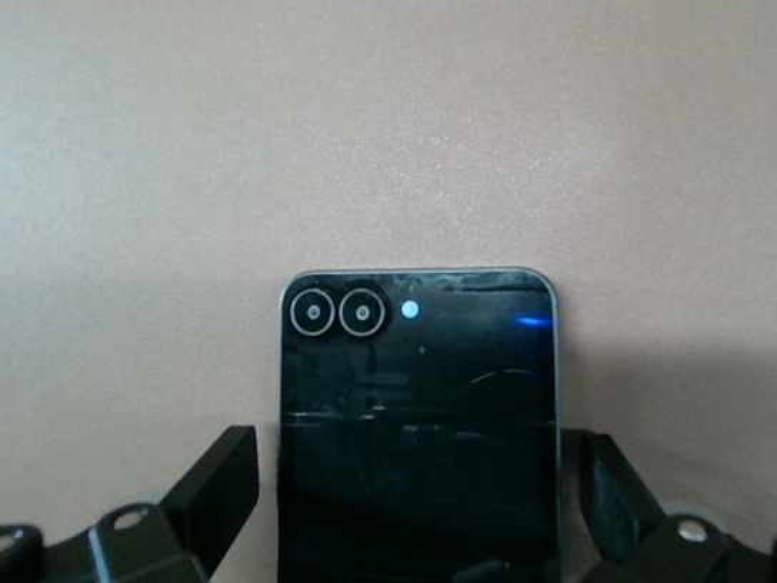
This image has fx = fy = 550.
Q: Work out how much the end effector should move sideways and vertically to point at the small black phone seen at (x=413, y=425). (Unit: metres)
A: left by 0.001 metres and up by 0.016 metres
